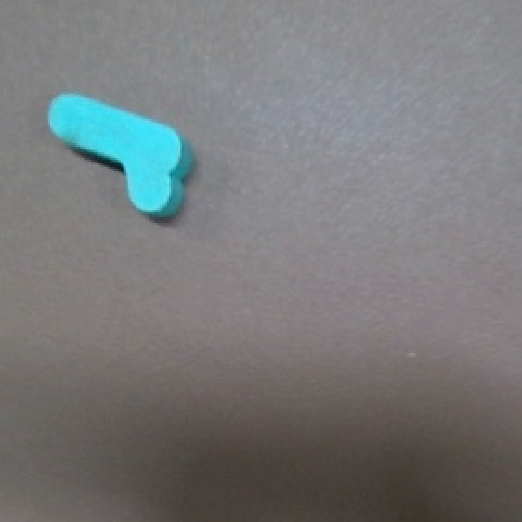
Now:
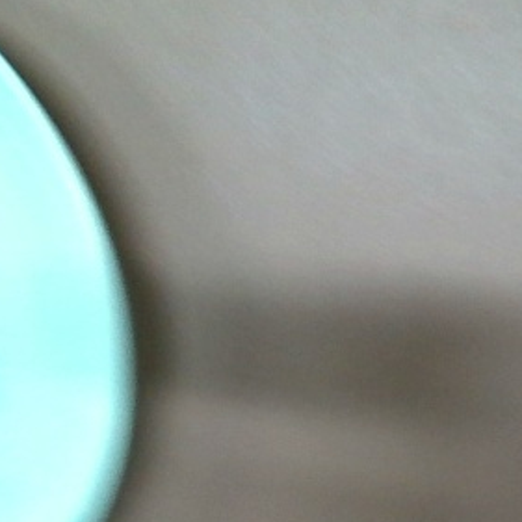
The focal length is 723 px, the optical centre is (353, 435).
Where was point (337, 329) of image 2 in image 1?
out of view
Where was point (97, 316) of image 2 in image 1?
out of view
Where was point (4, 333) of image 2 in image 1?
out of view
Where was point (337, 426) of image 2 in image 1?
out of view
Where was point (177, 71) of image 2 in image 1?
out of view
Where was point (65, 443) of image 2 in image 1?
out of view
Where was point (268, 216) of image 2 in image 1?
out of view
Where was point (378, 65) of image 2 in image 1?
out of view
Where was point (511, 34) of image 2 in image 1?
out of view
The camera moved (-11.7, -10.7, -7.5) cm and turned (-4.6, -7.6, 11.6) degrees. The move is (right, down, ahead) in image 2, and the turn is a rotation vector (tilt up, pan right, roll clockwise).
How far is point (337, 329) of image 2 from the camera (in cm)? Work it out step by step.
Same point in image 1: out of view, so can't triangulate
Estimated depth ~ 19.9 cm
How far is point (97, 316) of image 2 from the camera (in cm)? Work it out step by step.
Same point in image 1: out of view, so can't triangulate
Estimated depth ~ 18.2 cm
